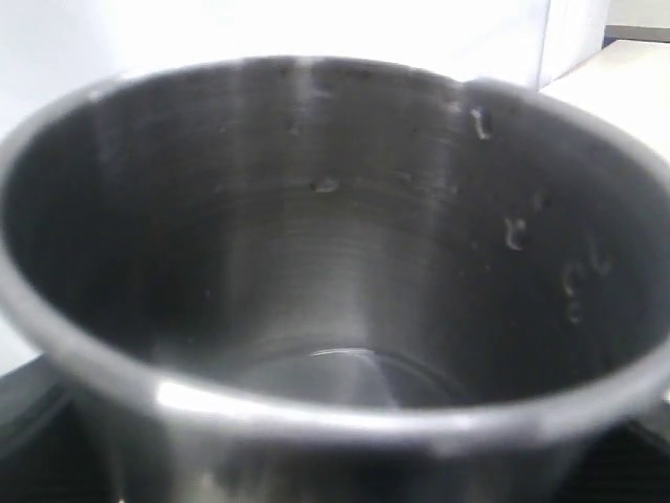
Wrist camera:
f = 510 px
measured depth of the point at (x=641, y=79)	70.1 centimeters.
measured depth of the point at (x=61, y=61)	32.0 centimeters.
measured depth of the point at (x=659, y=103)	63.3 centimeters.
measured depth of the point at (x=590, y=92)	68.7 centimeters.
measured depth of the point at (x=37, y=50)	30.9 centimeters.
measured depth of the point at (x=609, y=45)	82.6 centimeters.
